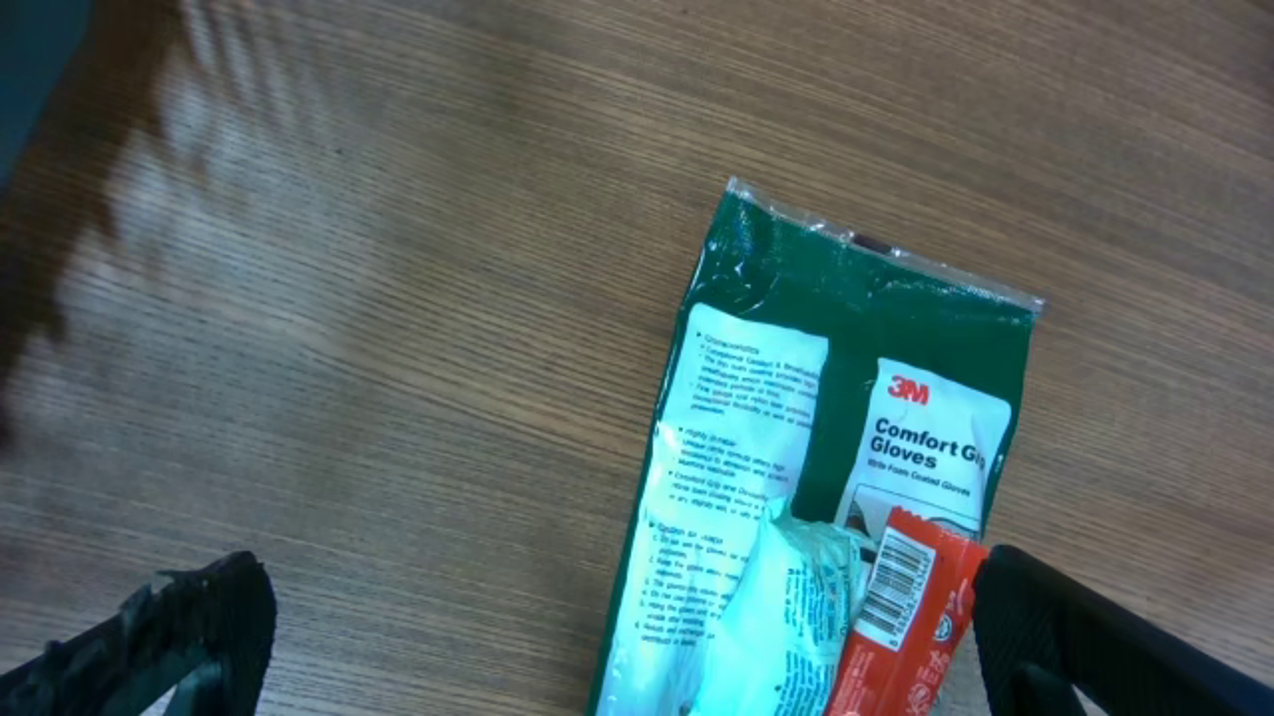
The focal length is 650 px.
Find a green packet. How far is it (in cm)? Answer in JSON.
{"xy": [839, 404], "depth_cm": 23.0}
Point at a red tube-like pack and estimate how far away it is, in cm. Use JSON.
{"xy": [918, 607], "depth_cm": 18.7}
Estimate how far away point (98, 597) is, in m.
0.20
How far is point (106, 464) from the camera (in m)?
0.20
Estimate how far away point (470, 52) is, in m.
0.24
